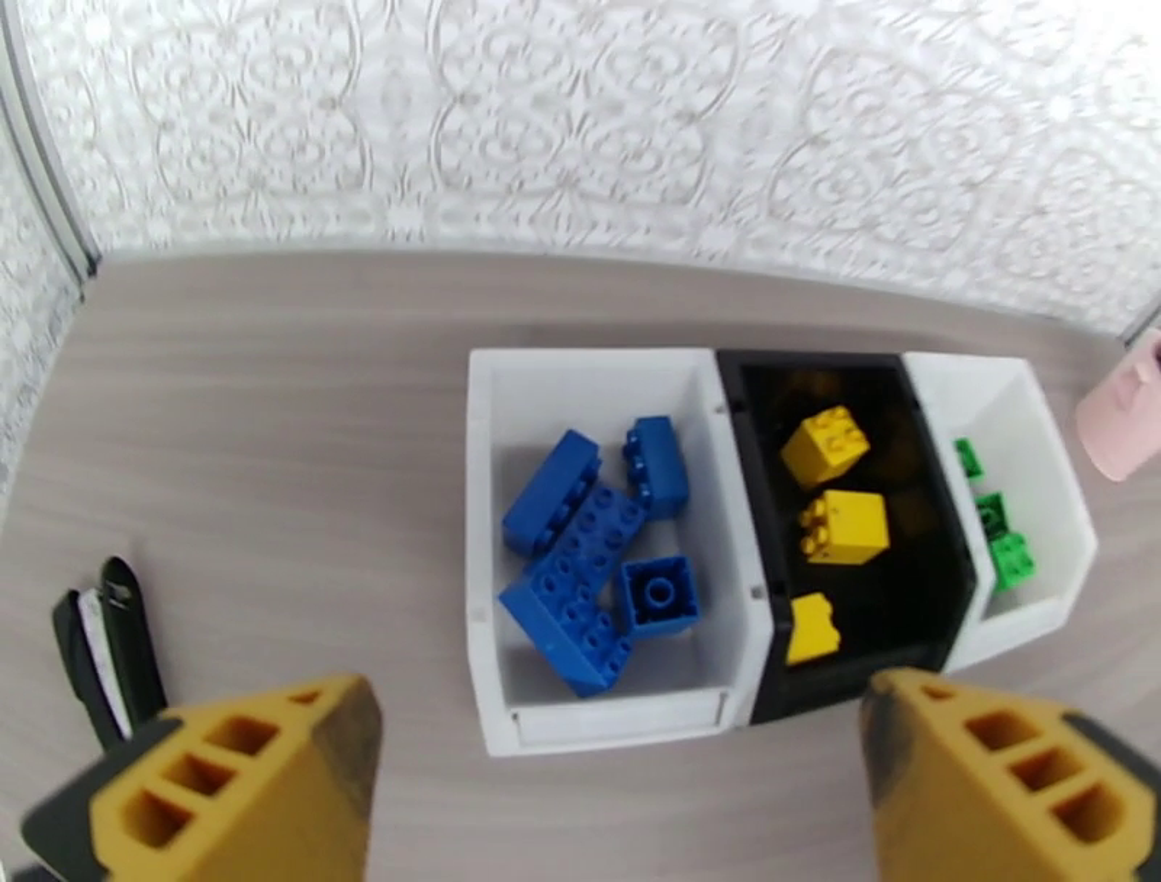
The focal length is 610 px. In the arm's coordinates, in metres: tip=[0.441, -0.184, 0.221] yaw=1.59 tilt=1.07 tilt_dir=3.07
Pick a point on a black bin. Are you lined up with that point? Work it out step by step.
Black bin: at (813, 361)
Spot straight below the gripper: (547, 751)
Offset right in the picture ≈ 0.128 m
Offset up in the picture ≈ 0.188 m
Picture right, in the arm's axes = (cos(yaw), sin(yaw)) = (cos(1.59), sin(1.59)) = (-0.019, 1.000)
Picture up, in the arm's axes = (-sin(yaw), cos(yaw)) = (-1.000, -0.019)
Move = offset right · picture right + offset up · picture up = 0.128 · (-0.019, 1.000) + 0.188 · (-1.000, -0.019) = (-0.190, 0.124) m
New position = tip + move = (0.441, -0.184) + (-0.190, 0.124) = (0.251, -0.060) m
Distance to move = √((-0.190)² + 0.124²) = 0.227 m
Lined up (within 0.02 m)? 0.227 ≥ 0.02, so no
